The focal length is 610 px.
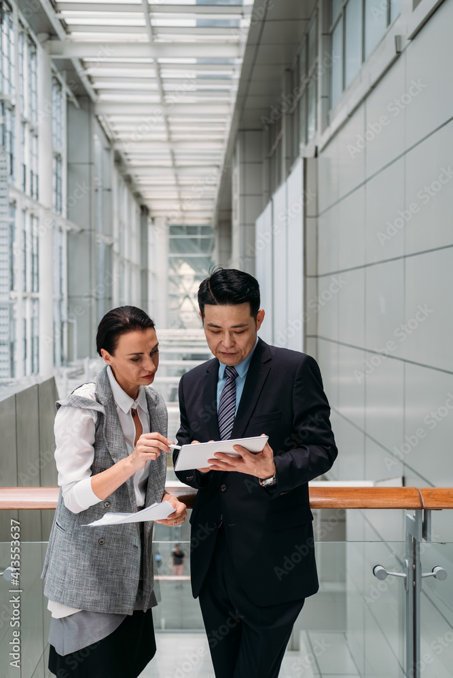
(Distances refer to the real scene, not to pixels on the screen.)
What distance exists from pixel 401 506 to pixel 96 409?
134cm

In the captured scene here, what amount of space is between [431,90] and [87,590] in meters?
4.24

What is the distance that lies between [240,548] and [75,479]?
643mm

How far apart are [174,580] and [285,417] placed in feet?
3.32

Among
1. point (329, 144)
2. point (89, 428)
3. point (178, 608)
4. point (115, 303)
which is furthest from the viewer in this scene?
point (115, 303)

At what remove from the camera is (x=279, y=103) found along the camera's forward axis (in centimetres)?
1428

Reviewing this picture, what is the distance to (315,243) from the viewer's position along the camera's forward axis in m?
9.84

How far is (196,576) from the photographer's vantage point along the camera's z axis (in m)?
2.31

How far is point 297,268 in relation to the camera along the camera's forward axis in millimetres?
10102

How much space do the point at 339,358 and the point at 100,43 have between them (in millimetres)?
8186

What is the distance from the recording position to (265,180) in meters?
17.3

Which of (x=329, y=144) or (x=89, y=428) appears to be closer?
(x=89, y=428)

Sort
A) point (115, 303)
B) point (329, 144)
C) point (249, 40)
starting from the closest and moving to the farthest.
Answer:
point (329, 144) → point (249, 40) → point (115, 303)

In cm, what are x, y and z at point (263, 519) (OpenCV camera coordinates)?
(13, 65, 217)

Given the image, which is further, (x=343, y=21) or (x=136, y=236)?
(x=136, y=236)

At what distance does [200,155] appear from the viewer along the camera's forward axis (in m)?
21.4

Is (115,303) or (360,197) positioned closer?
(360,197)

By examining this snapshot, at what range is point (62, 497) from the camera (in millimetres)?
2188

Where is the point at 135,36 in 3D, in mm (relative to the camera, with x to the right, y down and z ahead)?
(-1755, -5848, 11688)

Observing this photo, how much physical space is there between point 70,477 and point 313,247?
8.26m

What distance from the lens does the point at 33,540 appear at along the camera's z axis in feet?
9.61

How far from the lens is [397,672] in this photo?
8.91ft

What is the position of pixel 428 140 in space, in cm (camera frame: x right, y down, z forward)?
(156, -154, 467)
